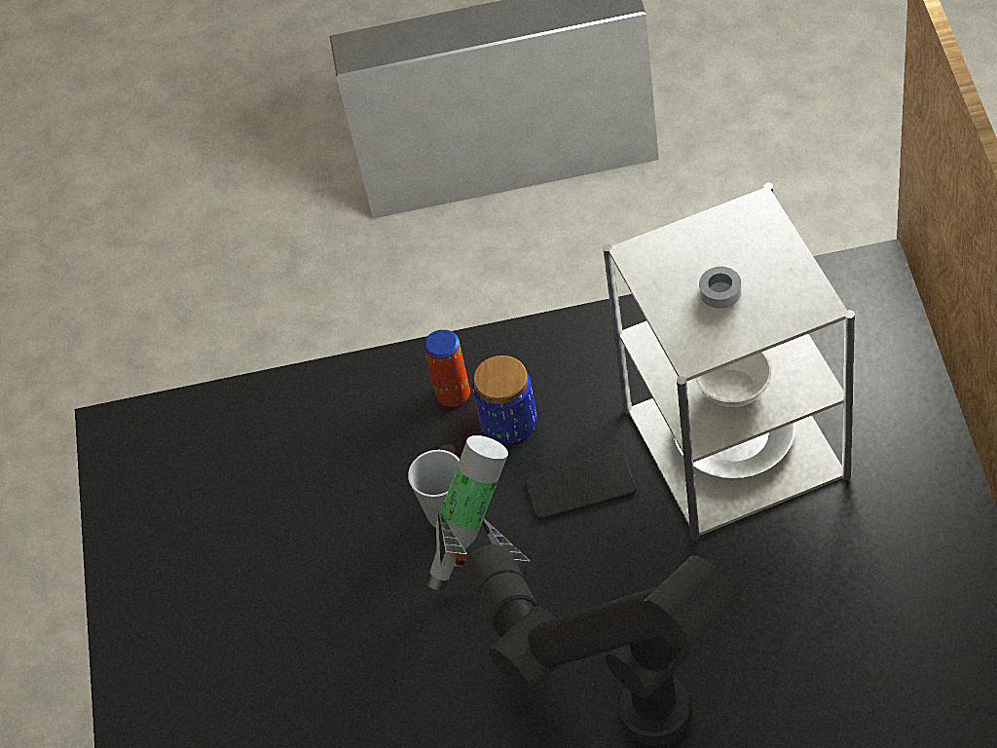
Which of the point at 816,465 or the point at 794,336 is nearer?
the point at 794,336

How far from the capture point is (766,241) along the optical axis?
2901 millimetres

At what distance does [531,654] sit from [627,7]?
6.362 feet

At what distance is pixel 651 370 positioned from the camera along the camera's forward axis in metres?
3.034

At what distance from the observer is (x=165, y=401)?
3.355 m

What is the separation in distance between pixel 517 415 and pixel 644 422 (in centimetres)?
19.4

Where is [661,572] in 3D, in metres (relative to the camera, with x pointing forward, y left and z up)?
(3.071, -0.232, -0.282)

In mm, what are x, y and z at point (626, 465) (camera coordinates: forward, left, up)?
(3174, -188, -134)

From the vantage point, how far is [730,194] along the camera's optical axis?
4.588 metres

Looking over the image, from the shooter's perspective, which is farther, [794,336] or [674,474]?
[674,474]

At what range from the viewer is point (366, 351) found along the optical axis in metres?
3.366

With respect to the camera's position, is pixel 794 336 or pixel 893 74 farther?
pixel 893 74

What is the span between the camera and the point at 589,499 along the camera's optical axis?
3.148m

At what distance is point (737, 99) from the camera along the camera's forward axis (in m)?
4.743

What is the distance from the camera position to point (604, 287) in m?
4.482

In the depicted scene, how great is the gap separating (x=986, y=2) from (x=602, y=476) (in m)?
2.142

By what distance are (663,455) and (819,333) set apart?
32.2 cm
